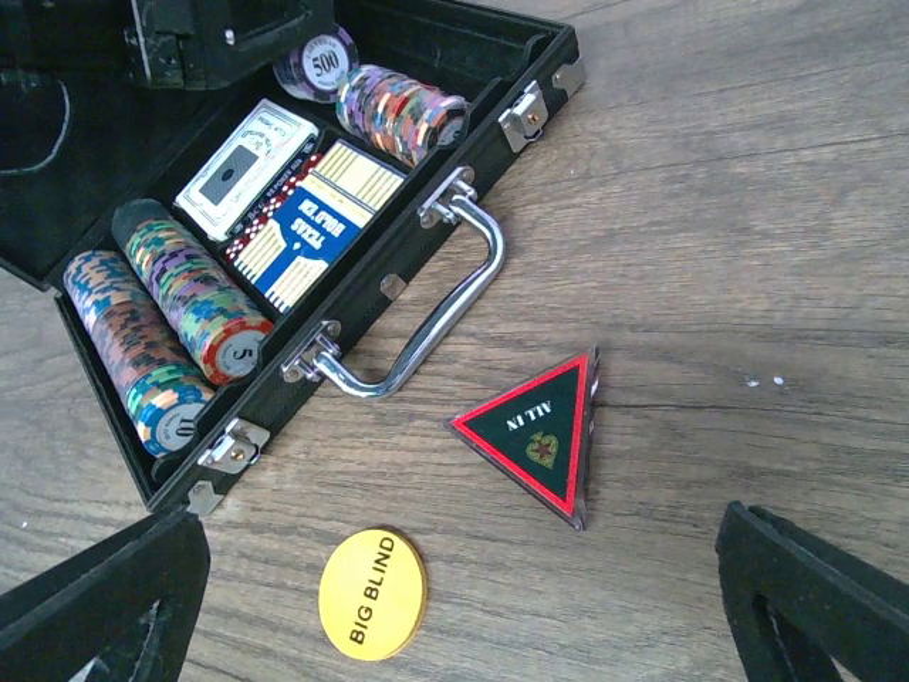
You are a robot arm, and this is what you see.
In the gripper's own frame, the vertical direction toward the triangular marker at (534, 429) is down.
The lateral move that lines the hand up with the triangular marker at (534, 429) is 3 cm to the right.
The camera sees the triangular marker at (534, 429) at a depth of 21 cm.
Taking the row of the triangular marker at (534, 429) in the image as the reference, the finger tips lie below it.
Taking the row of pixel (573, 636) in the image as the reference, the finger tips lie above it.
